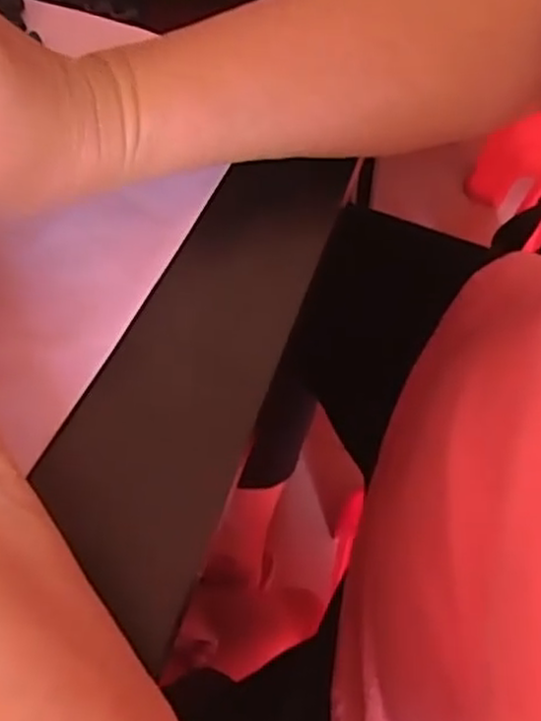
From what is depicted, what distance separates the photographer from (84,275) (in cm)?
31.1

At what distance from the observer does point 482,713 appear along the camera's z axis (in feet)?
0.725

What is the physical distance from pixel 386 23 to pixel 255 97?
62 mm

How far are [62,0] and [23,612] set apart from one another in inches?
12.54

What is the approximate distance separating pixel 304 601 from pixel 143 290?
650 mm

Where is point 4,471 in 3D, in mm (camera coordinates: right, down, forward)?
(-76, 31, 218)

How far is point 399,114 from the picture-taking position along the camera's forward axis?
306mm

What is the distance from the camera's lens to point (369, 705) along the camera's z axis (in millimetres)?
376

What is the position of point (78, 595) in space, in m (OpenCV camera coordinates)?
(-0.054, 0.065, 0.219)

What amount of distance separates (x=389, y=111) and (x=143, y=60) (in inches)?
4.13

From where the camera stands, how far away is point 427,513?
0.322 metres

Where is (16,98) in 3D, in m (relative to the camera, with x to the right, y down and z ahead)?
(-0.080, -0.083, 0.225)

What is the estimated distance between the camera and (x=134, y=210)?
0.324 m

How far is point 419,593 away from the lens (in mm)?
316

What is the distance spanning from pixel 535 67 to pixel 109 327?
0.210 m

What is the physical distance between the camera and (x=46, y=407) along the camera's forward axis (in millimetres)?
284

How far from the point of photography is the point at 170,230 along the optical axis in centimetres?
31.6
